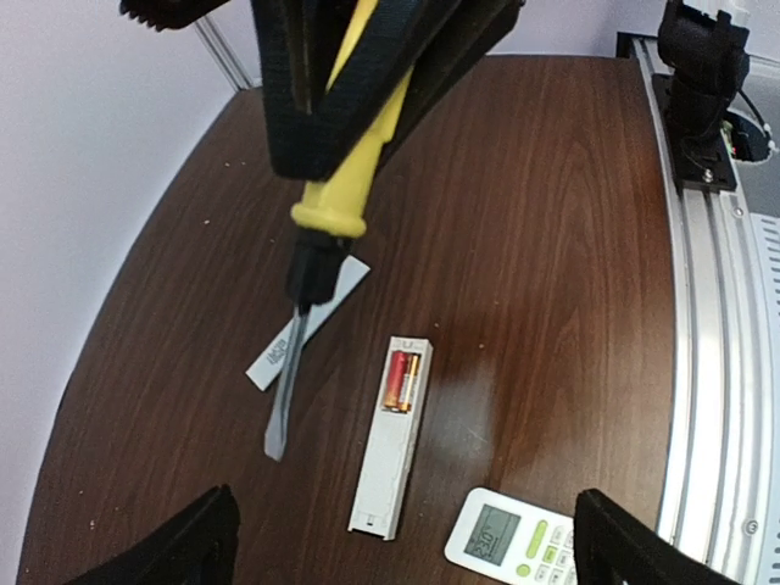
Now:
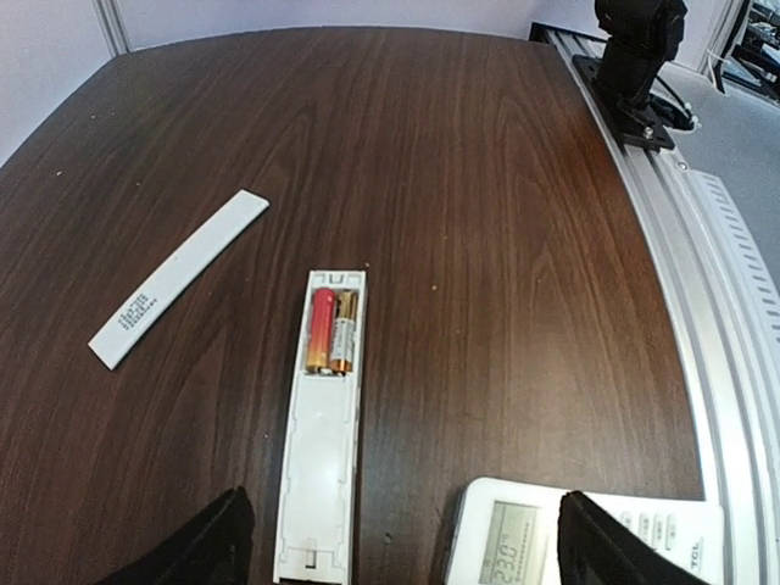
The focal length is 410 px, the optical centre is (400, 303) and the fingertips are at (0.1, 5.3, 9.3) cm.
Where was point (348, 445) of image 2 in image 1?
[401, 457]
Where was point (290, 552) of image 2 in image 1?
[360, 514]
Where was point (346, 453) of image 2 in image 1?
[399, 462]
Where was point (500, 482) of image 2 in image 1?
[491, 493]
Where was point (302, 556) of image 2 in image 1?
[366, 517]
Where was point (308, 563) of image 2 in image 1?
[369, 522]
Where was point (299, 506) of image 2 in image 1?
[367, 489]
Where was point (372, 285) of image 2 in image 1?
[437, 342]
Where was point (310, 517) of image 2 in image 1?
[373, 496]
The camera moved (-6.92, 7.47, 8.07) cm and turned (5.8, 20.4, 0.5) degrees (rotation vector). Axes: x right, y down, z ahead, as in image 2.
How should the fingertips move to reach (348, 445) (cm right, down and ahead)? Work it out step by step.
In image 1: (401, 457)
Lens distortion: small
Corrected for the turn = (401, 457) rotated by (-5.8, -20.4, -0.5) degrees = (247, 520)
Parallax in x = 247 - 348 = -101 px
Pixels from centre = 247 - 400 = -153 px
Depth = (focal length * move right - pixels from centre * move ahead) / parallax = (410 * (-6.92) - (-153) * 8.07) / (-101) = (-2837.2 - (-1234.71)) / (-101) = -1602.49 / (-101) = 15.9 cm
Right of the camera ~ -2.1 cm
Down from the camera ~ 5.8 cm
Offset = (right, down, depth) - fingertips = (-2.1, 5.8, 15.9) - (0.1, 5.3, 9.3) = (-2.2, 0.5, 6.6) cm
Would closing now pinch that exact spot? no
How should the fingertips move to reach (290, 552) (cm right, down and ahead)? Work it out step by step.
In image 1: (360, 514)
Lens distortion: too large to triangulate
Depth by eye ~ 13.6 cm
Right of the camera ~ -4.3 cm
Down from the camera ~ 9.7 cm
Offset = (right, down, depth) - fingertips = (-4.3, 9.7, 13.6) - (0.1, 5.3, 9.3) = (-4.4, 4.4, 4.3) cm
Would closing now pinch that exact spot? no
